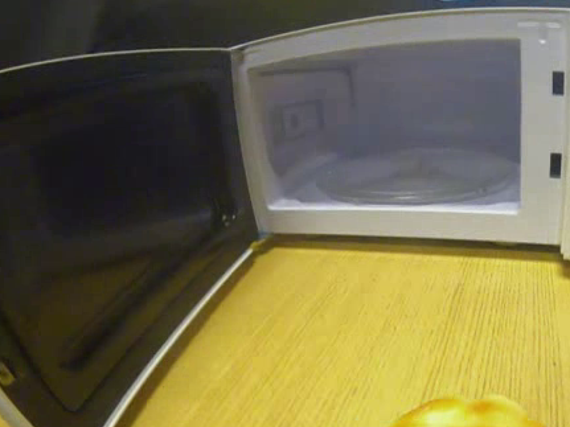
### Where along the depth axis is the pale wood-grain tabletop @ (439, 336), counting from the camera?
approximately 26.1 centimetres

### How far is the pale wood-grain tabletop @ (439, 336) to the surface at (462, 271)?
approximately 9.8 centimetres

### Checking: how far is the surface at (181, 389) from my camera right now?
approximately 27.8 centimetres

### The surface at (480, 42) to the surface at (270, 320), how far?
approximately 29.0 centimetres

### What depth does the camera see the surface at (418, 209) at?
approximately 37.1 centimetres

### Check which of the surface at (124, 417) and the surface at (462, 271) is farther from the camera.
the surface at (462, 271)

